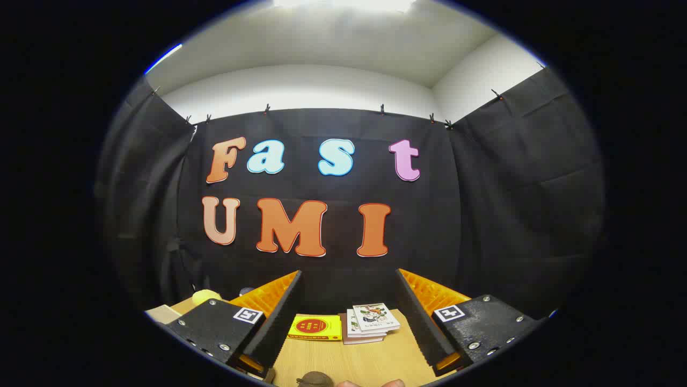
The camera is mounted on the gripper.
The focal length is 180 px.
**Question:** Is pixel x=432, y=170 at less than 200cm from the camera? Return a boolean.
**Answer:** true

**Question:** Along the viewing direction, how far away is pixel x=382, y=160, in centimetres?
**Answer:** The range from the camera to pixel x=382, y=160 is 108.9cm.

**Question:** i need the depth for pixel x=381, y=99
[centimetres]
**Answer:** Pixel x=381, y=99 has a depth from the camera of 157.3cm.

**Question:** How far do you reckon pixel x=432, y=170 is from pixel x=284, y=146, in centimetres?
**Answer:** The direct distance between pixel x=432, y=170 and pixel x=284, y=146 works out to 102.4cm.

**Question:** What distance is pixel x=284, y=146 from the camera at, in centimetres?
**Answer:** Seen from the camera, pixel x=284, y=146 lies at a depth of 106.2cm.

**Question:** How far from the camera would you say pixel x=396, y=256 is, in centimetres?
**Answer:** In this image, the depth of pixel x=396, y=256 is roughly 95.8cm.

